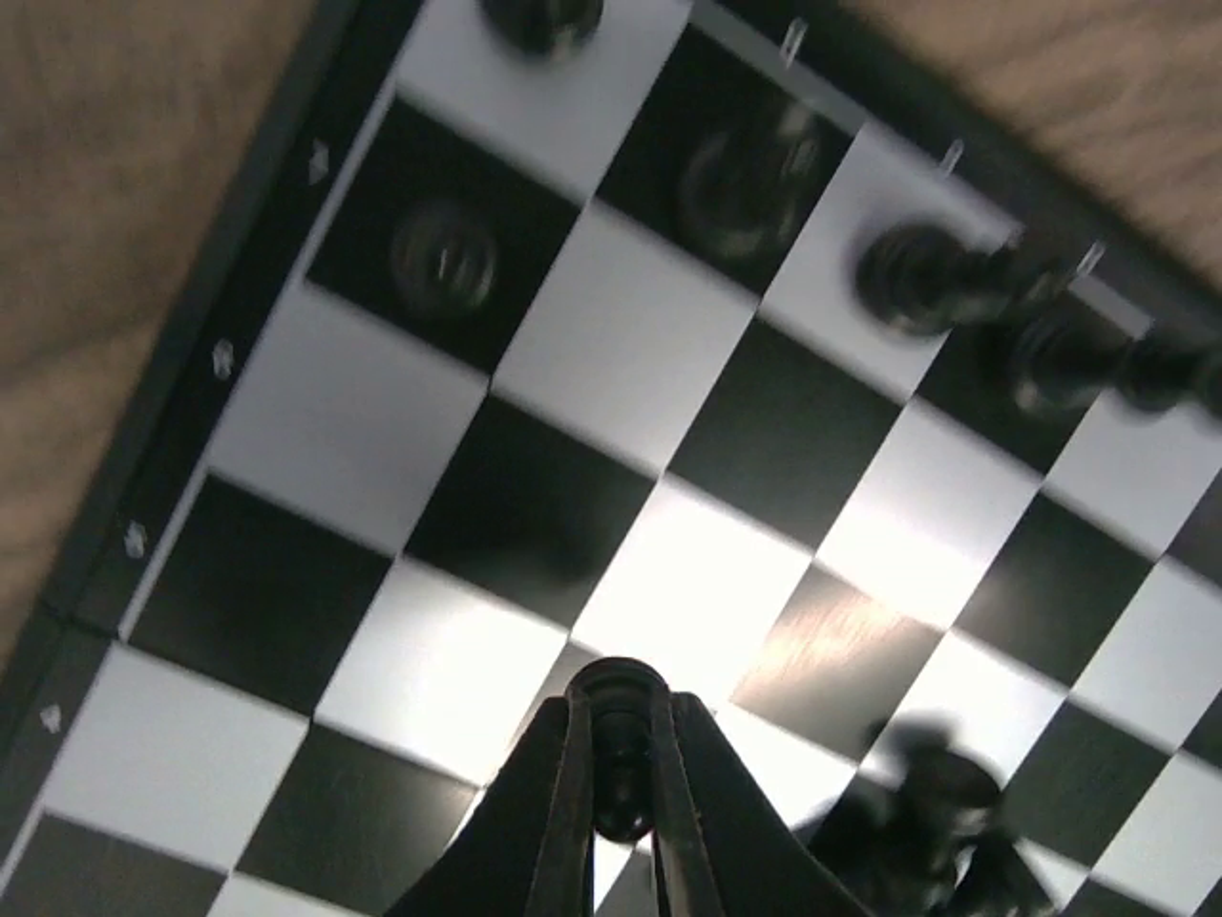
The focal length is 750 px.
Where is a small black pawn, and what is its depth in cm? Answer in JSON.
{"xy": [548, 29], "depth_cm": 10.2}
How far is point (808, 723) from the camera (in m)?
0.139
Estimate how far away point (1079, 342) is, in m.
0.120
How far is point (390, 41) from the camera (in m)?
0.105
